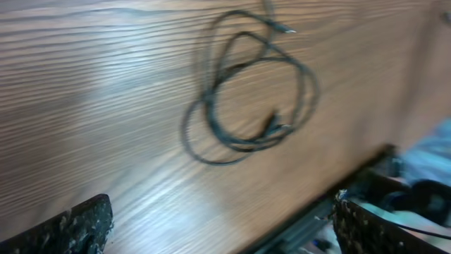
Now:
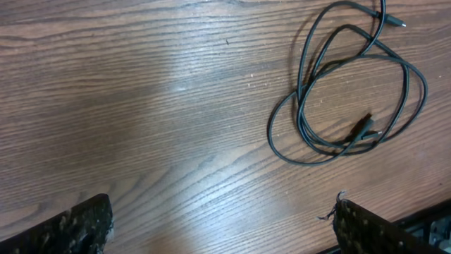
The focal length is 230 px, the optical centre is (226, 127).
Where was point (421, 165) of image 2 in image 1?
[323, 149]
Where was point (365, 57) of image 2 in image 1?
[263, 60]
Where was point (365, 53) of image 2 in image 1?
[263, 56]
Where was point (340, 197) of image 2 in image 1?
[262, 189]
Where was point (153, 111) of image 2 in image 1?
[48, 131]
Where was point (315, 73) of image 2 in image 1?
[221, 77]
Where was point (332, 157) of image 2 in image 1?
[249, 153]
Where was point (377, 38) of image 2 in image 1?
[271, 43]
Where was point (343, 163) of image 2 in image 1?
[259, 157]
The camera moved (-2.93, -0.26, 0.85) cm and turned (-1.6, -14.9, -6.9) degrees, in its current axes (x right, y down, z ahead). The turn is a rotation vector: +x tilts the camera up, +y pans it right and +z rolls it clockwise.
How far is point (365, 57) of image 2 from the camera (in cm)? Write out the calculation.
Same point in image 1: (263, 60)
Lens distortion: small
Corrected for the turn = (263, 60) rotated by (1.6, 14.9, 6.9) degrees = (338, 56)
Parallax in x = 338 − 365 = -27 px
Pixels from centre = 338 − 226 = 112 px
Depth = (focal length × move right − pixels from centre × move ahead) ÷ parallax = (230 × (-2.93) − 112 × 0.85) ÷ (-27) = (-673.9 − 95.2) ÷ (-27) = -769.1 ÷ (-27) = 28.5 cm
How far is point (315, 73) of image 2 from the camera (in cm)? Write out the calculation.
Same point in image 1: (221, 77)
Lens distortion: small
Corrected for the turn = (221, 77) rotated by (1.6, 14.9, 6.9) degrees = (289, 72)
Parallax in x = 289 − 315 = -26 px
Pixels from centre = 289 − 226 = 63 px
Depth = (focal length × move right − pixels from centre × move ahead) ÷ parallax = (230 × (-2.93) − 63 × 0.85) ÷ (-26) = (-673.9 − 53.55) ÷ (-26) = -727.45 ÷ (-26) = 28.0 cm
